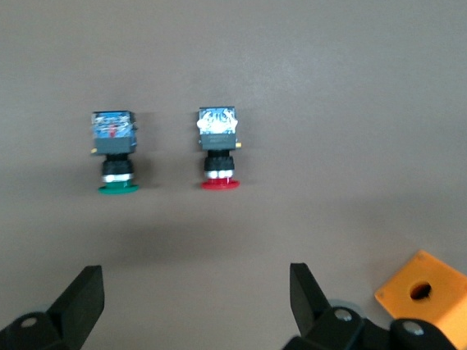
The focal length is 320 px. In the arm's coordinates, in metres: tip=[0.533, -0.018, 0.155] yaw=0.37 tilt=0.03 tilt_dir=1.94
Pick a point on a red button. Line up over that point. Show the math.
Red button: at (219, 149)
Going straight down, the gripper lands at: (205, 199)
Error right in the picture ≈ 0.014 m
Error up in the picture ≈ 0.053 m
Picture right, in the arm's axes = (cos(yaw), sin(yaw)) = (cos(0.37), sin(0.37)) = (0.932, 0.362)
Picture up, in the arm's axes = (-sin(yaw), cos(yaw)) = (-0.362, 0.932)
Move = error right * picture right + error up * picture up = 0.014 * (0.932, 0.362) + 0.053 * (-0.362, 0.932) = (-0.006, 0.054) m
New position = tip + move = (0.533, -0.018) + (-0.006, 0.054) = (0.527, 0.036) m
Length of the move = sqrt((-0.006)^2 + 0.054^2) = 0.054 m
Lined up before moving (within 0.02 m)? 0.054 >= 0.02, so no
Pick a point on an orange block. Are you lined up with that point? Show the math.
Orange block: at (425, 297)
Going straight down, the gripper lands at: (205, 199)
Error right in the picture ≈ 0.204 m
Error up in the picture ≈ -0.086 m
Picture right, in the arm's axes = (cos(yaw), sin(yaw)) = (cos(0.37), sin(0.37)) = (0.932, 0.362)
Picture up, in the arm's axes = (-sin(yaw), cos(yaw)) = (-0.362, 0.932)
Move = error right * picture right + error up * picture up = 0.204 * (0.932, 0.362) + (-0.086) * (-0.362, 0.932) = (0.221, -0.006) m
New position = tip + move = (0.533, -0.018) + (0.221, -0.006) = (0.754, -0.024) m
Length of the move = sqrt(0.221^2 + (-0.006)^2) = 0.221 m
Lined up (within 0.02 m)? 0.221 >= 0.02, so no
